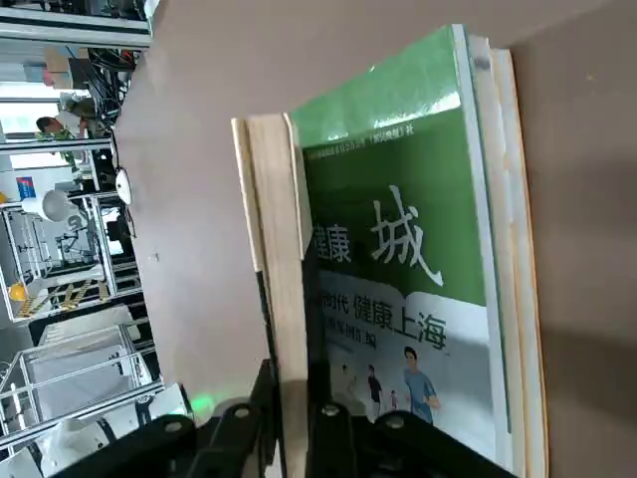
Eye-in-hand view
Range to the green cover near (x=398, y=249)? 20.2 cm
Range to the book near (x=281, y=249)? 12.0 cm
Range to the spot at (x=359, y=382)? 26.2 cm
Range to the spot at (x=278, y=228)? 11.9 cm
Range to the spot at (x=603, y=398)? 16.8 cm
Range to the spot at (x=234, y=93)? 45.6 cm
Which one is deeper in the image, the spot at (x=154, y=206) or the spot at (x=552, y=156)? the spot at (x=154, y=206)
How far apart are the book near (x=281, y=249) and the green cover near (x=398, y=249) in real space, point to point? 9.7 cm
